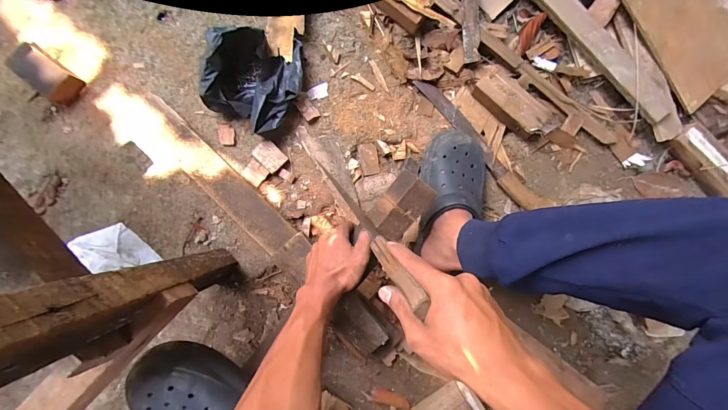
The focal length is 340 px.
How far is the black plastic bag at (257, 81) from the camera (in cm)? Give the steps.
Endpoints: (253, 27), (254, 133)
True span ≈ 18.9 cm
Span in the image = √((254 − 253)² + (133 − 27)²) = 106 px
Depth = focal length × true span / span in the image = 340 × 18.9 / 106 = 60.6 cm
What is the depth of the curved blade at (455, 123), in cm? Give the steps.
Endpoints: (419, 81), (494, 161)
True span ≈ 21.4 cm
Span in the image = √((494 − 419)² + (161 − 81)²) = 110 px
Depth = focal length × true span / span in the image = 340 × 21.4 / 110 = 66.1 cm
